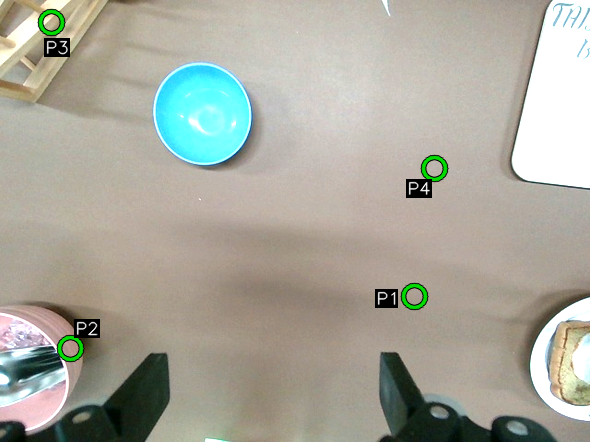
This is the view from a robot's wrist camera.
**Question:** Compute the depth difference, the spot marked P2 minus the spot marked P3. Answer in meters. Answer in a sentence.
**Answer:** It's 0.085 m deeper.

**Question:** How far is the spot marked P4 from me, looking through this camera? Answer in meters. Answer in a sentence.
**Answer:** I'd say 0.549 m.

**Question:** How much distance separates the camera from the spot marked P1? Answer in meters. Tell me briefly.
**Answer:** 0.589 m or so.

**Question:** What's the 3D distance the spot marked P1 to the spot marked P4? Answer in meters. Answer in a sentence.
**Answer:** The distance is about 0.209 m.

